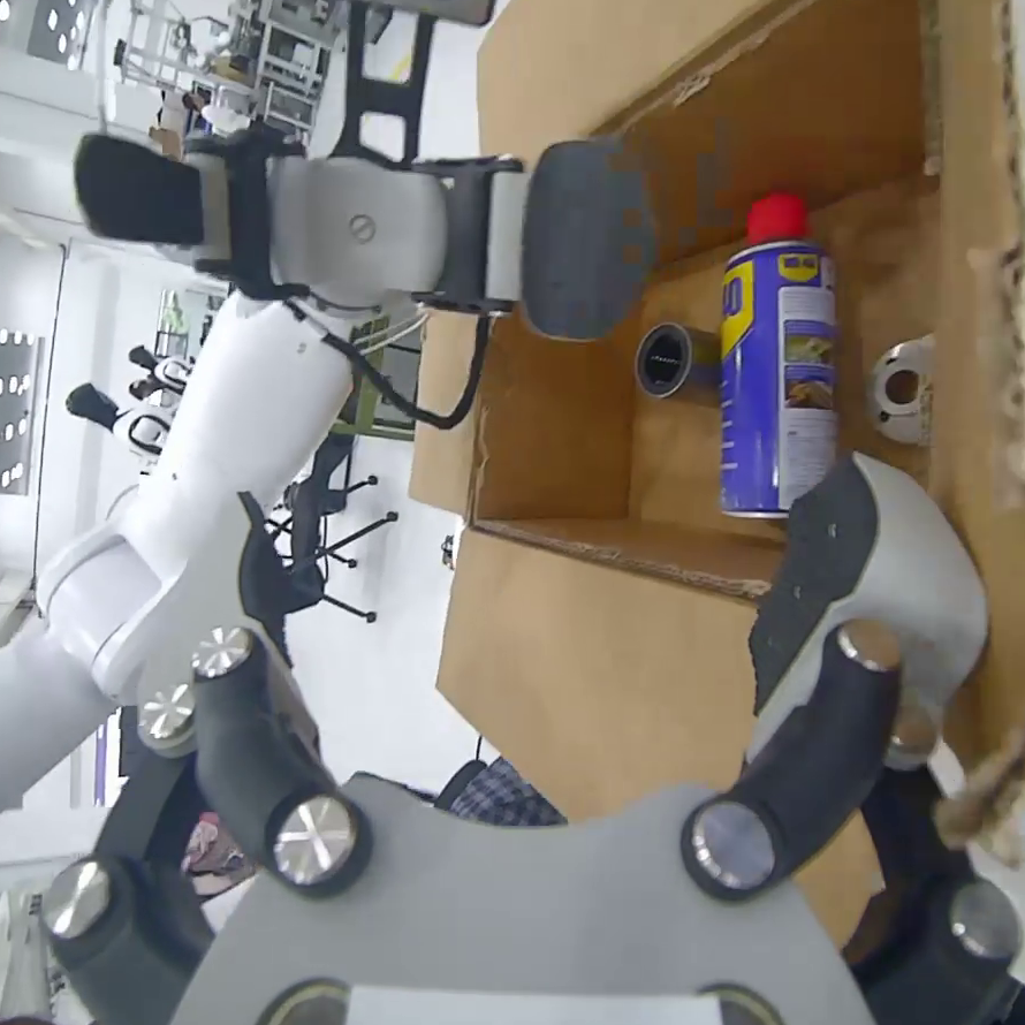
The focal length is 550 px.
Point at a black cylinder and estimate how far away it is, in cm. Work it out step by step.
Position in the image: (665, 359)
Edge pixels: (675, 398), (684, 324)
Apparent size = sqrt((684 - 675)**2 + (398 - 324)**2) = 75 px
True size ~ 4.8 cm
Depth = focal length * true size / apparent size = 550 * 4.8 / 75 = 35.2 cm
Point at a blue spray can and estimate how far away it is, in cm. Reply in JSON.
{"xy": [780, 382], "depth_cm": 30.8}
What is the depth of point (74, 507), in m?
5.189
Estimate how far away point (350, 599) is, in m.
3.194
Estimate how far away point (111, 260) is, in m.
5.126
